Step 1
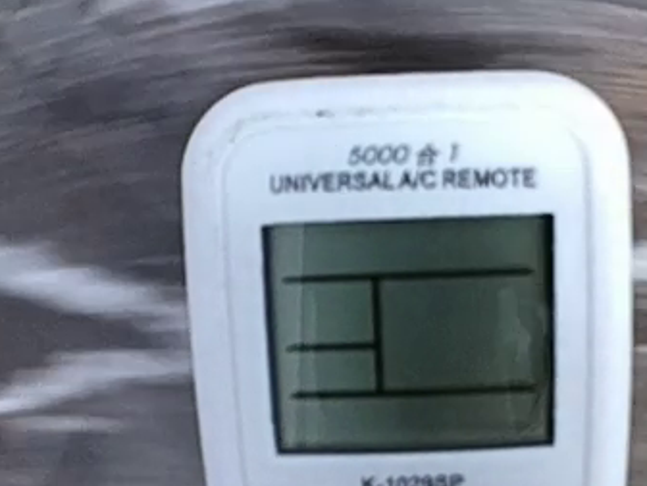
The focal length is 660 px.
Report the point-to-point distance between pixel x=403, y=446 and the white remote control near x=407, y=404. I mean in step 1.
~5 millimetres
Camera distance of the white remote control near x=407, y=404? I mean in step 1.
~67 millimetres
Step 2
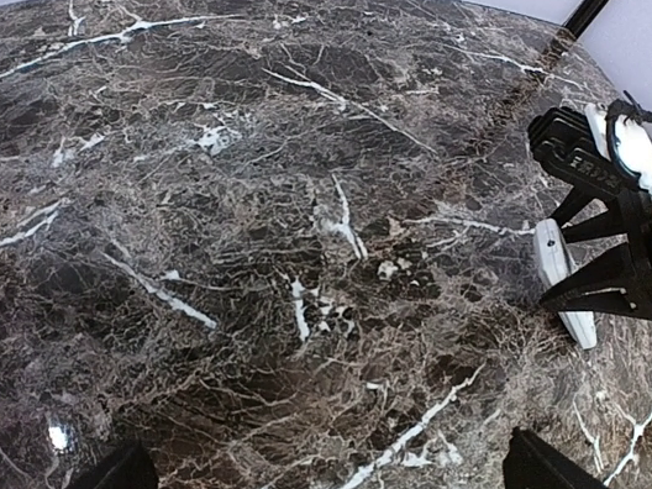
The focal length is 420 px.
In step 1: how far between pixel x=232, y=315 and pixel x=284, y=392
~10 millimetres
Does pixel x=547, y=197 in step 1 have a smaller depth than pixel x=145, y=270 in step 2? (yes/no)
yes
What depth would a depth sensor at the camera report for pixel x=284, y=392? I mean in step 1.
~69 millimetres
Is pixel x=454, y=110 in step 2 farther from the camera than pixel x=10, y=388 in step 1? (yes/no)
yes
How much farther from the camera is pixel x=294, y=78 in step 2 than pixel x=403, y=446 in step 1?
289 millimetres
